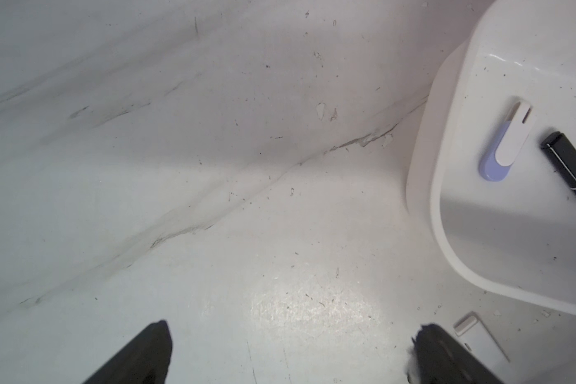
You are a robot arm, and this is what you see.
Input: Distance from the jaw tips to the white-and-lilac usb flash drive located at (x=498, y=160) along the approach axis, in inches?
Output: 5.0 inches
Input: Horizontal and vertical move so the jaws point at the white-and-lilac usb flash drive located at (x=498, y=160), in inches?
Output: 5.8 inches right, 0.3 inches up
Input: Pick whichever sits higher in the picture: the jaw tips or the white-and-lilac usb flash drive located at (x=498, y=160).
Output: the white-and-lilac usb flash drive located at (x=498, y=160)
